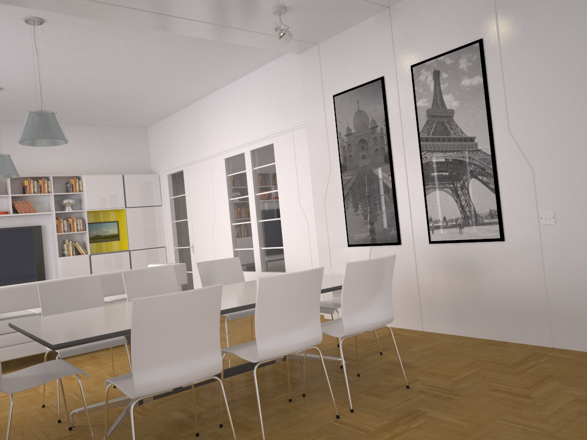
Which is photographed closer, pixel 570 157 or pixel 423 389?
pixel 423 389

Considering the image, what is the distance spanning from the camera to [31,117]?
4.95 m

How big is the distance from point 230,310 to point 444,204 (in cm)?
259

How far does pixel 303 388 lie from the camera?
11.6 ft

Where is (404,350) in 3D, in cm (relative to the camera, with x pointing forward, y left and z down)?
(445, -98, 124)

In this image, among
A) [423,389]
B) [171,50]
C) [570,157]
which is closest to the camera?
[423,389]

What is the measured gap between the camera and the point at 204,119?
871 cm

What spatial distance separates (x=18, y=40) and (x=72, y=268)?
4667 mm

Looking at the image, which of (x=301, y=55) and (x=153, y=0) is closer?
(x=153, y=0)

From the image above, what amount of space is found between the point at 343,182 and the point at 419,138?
3.81ft

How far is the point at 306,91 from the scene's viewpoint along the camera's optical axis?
249 inches

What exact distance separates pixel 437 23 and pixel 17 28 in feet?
14.0

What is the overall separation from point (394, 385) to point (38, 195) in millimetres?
7662

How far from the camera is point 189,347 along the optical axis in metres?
2.53

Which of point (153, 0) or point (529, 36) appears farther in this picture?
point (153, 0)

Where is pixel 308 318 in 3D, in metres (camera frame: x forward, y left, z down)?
(3.02, -0.09, 0.65)

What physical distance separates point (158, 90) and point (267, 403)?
587 centimetres

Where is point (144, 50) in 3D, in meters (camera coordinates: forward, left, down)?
(6.25, 1.84, -1.95)

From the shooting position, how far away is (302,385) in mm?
3777

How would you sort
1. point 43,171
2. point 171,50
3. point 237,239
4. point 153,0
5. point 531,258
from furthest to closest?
point 43,171 > point 237,239 > point 171,50 > point 153,0 > point 531,258

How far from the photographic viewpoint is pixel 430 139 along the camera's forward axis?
193 inches

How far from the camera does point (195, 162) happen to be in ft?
29.6

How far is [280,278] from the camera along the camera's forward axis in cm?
281
